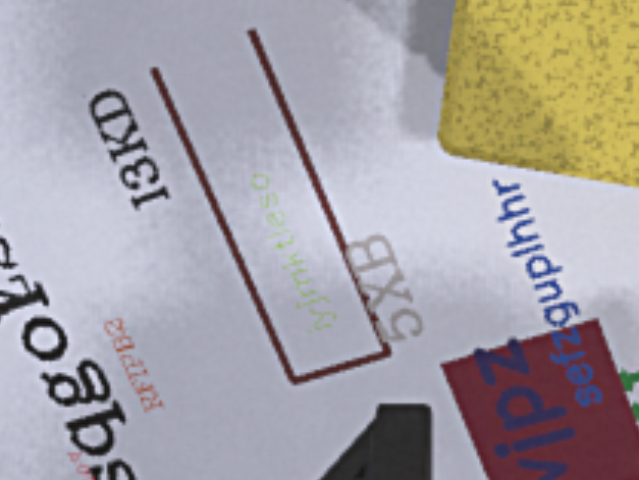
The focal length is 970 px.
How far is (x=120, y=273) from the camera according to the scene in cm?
18.9

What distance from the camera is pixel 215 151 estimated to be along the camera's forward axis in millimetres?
175

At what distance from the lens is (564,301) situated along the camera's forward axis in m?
0.167

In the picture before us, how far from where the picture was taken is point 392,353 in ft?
0.589

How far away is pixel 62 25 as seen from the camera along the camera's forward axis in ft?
0.575

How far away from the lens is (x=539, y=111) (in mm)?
124

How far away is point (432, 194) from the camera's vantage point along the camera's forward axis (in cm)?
16.7

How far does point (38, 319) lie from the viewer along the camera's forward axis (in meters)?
0.198
